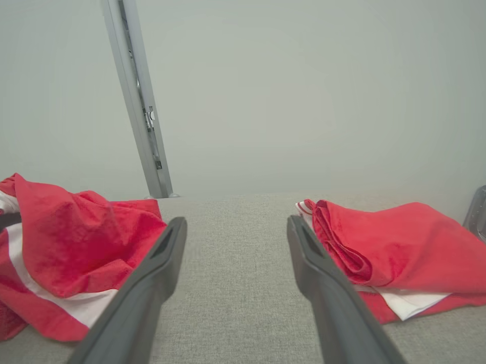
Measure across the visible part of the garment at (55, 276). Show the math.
Actual size ≈ 12.5 cm
Opposite edges: (44, 336), (71, 193)
Apparent size = √((71 − 44)² + (336 − 193)²) = 146 px
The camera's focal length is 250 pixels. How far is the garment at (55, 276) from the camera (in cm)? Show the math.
Depth = focal length × actual size / apparent size = 250 × 12.5 / 146 = 21.4 cm
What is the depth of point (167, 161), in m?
0.726
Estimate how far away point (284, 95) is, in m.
0.626
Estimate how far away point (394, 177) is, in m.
0.709
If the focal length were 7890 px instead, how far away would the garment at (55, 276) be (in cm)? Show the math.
Depth = focal length × actual size / apparent size = 7890 × 12.5 / 146 = 675.5 cm
